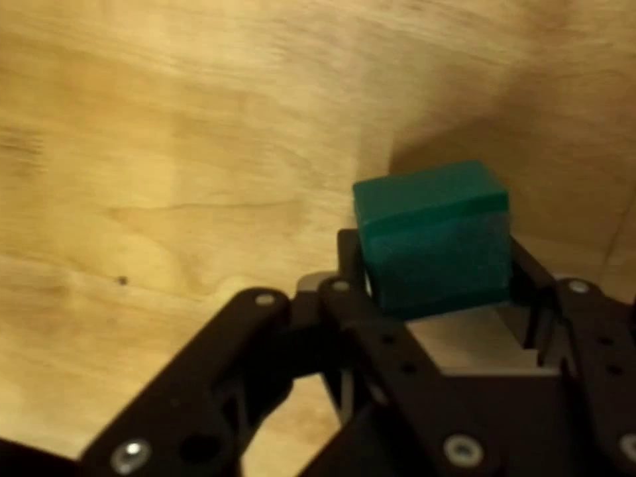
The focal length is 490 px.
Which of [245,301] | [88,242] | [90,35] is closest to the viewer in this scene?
[245,301]

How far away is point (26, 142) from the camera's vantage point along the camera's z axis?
245mm

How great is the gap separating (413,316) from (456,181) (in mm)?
43

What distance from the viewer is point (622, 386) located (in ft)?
0.260

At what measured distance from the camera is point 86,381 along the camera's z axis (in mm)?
290

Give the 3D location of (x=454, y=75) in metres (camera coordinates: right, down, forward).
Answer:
(0.053, -0.063, 0.186)

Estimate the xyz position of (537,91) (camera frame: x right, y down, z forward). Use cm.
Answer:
(8.3, -5.6, 18.1)

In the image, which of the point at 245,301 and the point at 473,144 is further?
the point at 473,144

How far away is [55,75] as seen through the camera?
0.228 meters

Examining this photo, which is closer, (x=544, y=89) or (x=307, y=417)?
(x=544, y=89)

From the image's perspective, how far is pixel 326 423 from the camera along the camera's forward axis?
0.259 meters

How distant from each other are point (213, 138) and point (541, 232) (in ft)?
0.483

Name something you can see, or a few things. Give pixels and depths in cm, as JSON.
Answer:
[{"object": "green block", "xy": [435, 187], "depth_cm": 14.6}]

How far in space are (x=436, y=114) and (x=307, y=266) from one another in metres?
0.090

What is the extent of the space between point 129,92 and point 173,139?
1.09 inches

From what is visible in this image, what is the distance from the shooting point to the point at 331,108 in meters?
0.202

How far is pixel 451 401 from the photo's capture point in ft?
0.246

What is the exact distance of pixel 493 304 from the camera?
14.3 cm
